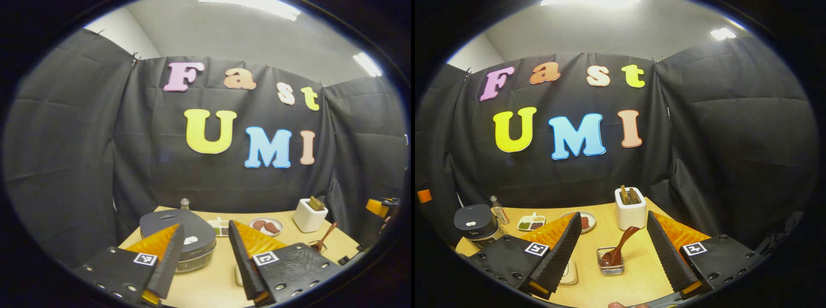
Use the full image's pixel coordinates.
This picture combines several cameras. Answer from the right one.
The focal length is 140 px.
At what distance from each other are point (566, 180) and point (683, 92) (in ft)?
3.525

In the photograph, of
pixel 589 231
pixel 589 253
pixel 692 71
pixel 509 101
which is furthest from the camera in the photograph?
pixel 692 71

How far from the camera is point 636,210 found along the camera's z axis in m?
0.491

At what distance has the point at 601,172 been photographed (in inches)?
34.56

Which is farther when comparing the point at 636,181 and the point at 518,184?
the point at 636,181

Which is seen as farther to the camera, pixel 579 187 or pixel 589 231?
pixel 579 187

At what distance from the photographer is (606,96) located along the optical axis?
89.8cm

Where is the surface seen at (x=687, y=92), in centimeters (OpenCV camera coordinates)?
(49.1, -50.9, 81.8)

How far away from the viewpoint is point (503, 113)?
0.620 metres

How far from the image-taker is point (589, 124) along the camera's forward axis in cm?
84.7

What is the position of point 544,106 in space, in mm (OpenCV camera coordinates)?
(-480, -351, 738)

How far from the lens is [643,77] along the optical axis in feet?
3.370

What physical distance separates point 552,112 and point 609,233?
83.1 cm

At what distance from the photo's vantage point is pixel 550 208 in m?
0.702

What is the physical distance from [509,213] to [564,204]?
40.0 centimetres

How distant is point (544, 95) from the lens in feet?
2.403

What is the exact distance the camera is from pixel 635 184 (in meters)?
0.980

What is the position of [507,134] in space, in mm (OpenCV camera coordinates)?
(-704, -150, 642)

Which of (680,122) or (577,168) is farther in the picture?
(680,122)

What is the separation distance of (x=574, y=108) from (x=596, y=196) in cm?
67.4

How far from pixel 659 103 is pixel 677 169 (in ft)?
2.044

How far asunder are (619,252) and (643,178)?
74.4cm

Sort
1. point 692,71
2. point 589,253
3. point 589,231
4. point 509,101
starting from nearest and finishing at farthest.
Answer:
point 589,253 → point 589,231 → point 509,101 → point 692,71
